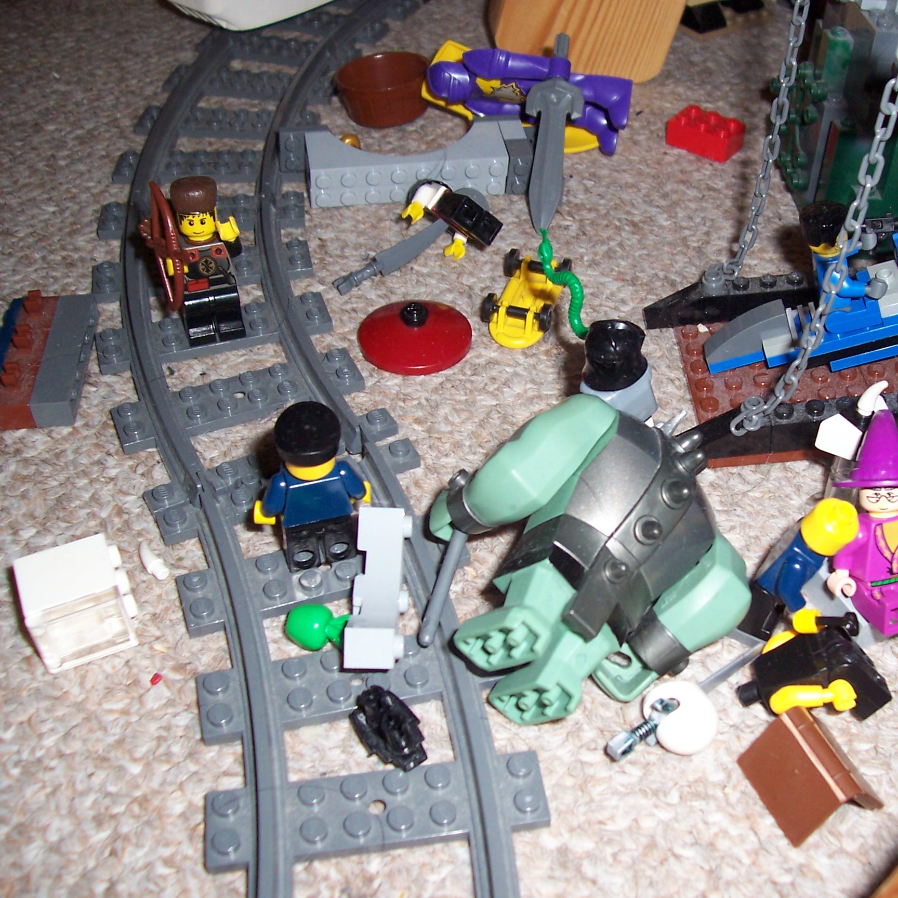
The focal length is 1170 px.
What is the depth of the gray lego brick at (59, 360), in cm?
32.1
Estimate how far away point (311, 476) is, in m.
0.252
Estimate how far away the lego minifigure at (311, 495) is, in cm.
25.9
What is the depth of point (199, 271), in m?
0.307
